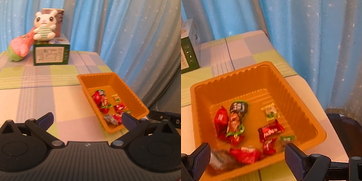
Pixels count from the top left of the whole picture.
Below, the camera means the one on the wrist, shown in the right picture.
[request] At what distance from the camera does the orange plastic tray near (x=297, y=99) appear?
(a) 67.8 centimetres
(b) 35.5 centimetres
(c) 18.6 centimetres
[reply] b
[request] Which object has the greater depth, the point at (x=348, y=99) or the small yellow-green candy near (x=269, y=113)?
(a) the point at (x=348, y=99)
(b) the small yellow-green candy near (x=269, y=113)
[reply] a
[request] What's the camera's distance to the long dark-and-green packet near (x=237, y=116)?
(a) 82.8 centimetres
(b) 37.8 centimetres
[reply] b
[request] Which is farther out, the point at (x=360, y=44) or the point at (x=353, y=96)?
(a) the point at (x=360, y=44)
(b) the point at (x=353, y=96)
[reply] b
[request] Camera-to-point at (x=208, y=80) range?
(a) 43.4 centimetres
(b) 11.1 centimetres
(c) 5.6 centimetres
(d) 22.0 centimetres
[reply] a
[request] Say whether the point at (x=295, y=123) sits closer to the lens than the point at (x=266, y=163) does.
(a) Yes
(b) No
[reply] b
